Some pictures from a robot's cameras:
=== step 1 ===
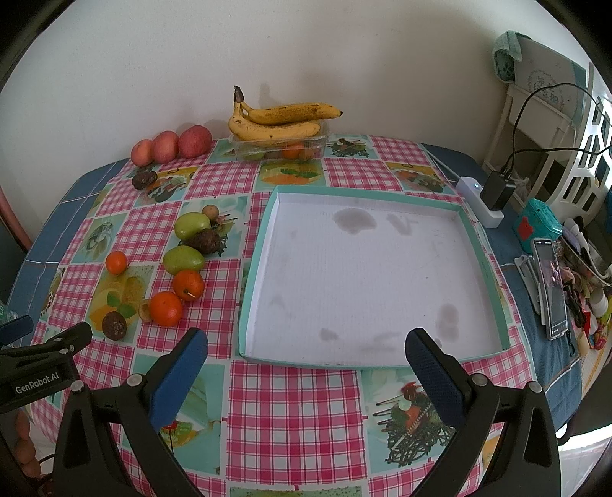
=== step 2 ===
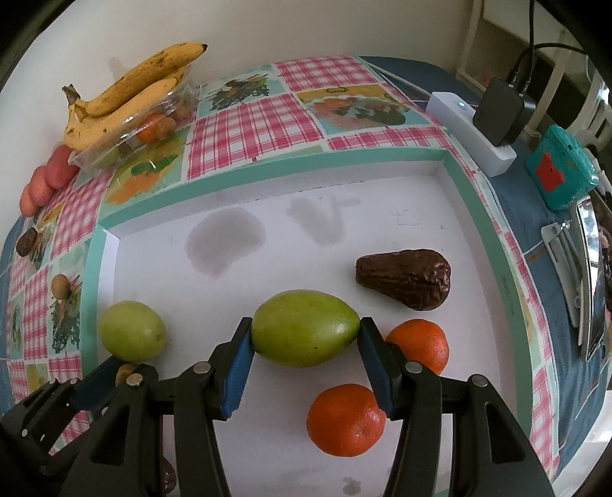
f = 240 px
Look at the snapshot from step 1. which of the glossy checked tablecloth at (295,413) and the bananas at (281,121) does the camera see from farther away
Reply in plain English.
The bananas, it's more distant.

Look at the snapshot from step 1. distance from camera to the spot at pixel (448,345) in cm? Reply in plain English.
21.3 centimeters from the camera.

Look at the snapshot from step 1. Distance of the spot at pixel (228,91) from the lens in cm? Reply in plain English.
Somewhere near 41.5 centimeters.

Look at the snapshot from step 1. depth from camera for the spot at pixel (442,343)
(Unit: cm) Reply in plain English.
Around 21.5 centimeters.

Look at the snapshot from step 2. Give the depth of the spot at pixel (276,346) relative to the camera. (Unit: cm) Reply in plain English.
9.8 centimeters.

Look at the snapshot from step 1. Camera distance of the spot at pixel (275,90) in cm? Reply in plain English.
About 42.2 centimeters.

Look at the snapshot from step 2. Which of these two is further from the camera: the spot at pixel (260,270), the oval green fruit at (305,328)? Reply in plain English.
Probably the spot at pixel (260,270).

